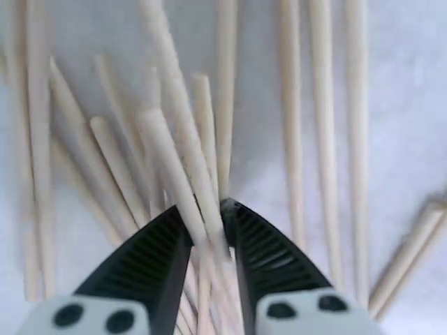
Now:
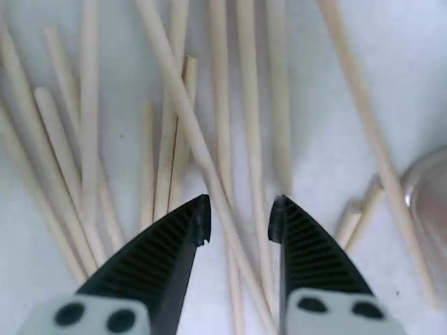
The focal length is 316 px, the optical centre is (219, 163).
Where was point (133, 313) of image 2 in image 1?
on the gripper
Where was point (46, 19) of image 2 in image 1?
[92, 46]
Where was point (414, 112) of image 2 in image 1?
out of view
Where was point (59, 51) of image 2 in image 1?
[109, 78]
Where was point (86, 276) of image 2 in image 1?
hidden
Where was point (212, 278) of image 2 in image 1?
hidden
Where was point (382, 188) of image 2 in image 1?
out of view
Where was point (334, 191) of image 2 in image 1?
[413, 189]
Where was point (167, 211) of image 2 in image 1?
hidden
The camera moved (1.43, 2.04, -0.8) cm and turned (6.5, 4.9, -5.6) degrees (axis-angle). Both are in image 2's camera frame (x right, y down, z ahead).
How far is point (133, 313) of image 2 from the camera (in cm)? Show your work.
Match in image 1: it moves with the camera, so can't triangulate
Depth ≈ 7.4 cm
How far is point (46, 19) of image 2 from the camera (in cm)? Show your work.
Match in image 1: (92, 46)
Lens distortion: small
With the camera's turn undone = (92, 46) rotated by (-6.5, -4.9, 5.6) degrees = (75, 69)
Parallax in y = 69 - 19 = 50 px
Pixels from centre = 69 - 163 = -94 px
Depth = (focal length × move down - pixels from centre × move ahead) / parallax = (316 × 2.04 - (-94) × (-0.8)) / 50 = (644.64 - 75.2) / 50 = 569.44 / 50 = 11.4 cm
